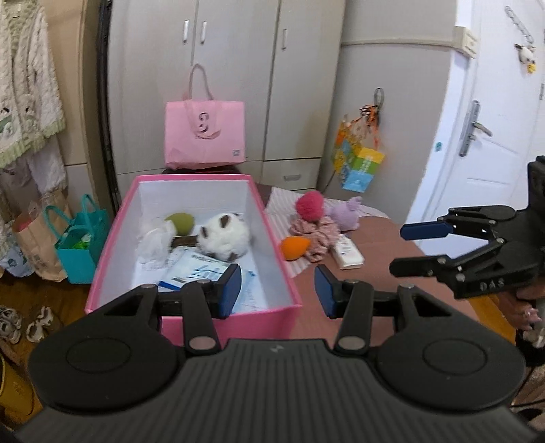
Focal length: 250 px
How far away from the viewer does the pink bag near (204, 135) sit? 929 millimeters, roughly.
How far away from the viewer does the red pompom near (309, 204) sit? 465 millimeters, roughly.
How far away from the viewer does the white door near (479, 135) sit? 719 millimeters, roughly.
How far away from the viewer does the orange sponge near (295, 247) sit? 419 millimeters, roughly.
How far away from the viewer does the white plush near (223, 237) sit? 378 millimeters, roughly.
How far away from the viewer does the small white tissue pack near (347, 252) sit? 442 millimeters, roughly.
